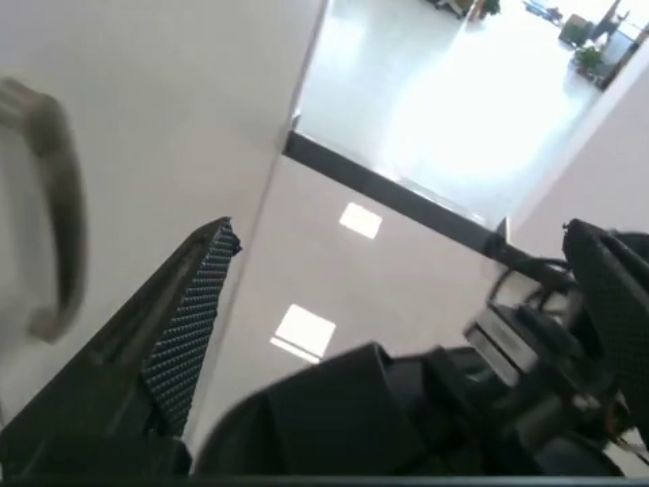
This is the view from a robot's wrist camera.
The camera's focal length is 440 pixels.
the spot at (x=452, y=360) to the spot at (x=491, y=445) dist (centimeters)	6.0
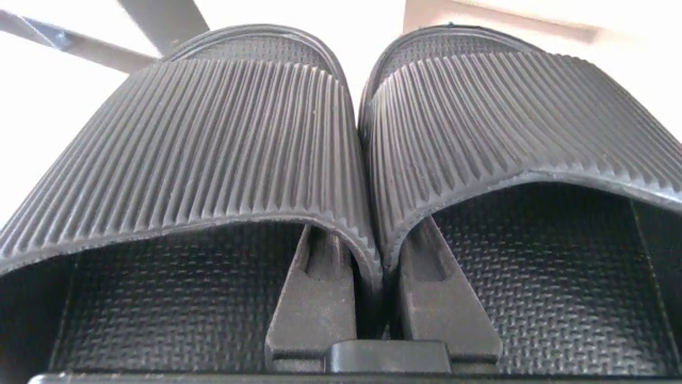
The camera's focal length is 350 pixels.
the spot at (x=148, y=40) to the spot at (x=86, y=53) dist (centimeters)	22.0
